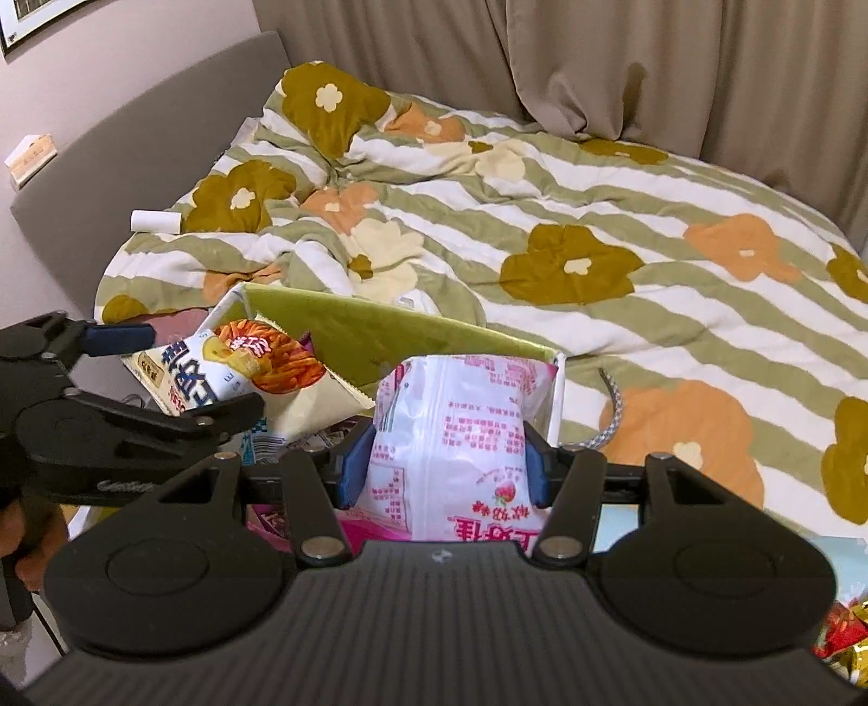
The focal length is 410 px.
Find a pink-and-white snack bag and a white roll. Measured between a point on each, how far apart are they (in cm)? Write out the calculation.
Pink-and-white snack bag: at (456, 429), depth: about 11.7 cm
White roll: at (155, 221), depth: about 72.8 cm
Gap in the image plane: about 72.2 cm
Depth gap = 72.8 - 11.7 = 61.1 cm
Total distance = sqrt(gap in the image plane^2 + depth gap^2) = sqrt(72.2^2 + 61.1^2) = 94.6 cm
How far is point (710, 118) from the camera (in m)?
0.85
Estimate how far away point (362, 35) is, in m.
1.05
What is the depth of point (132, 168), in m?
0.78
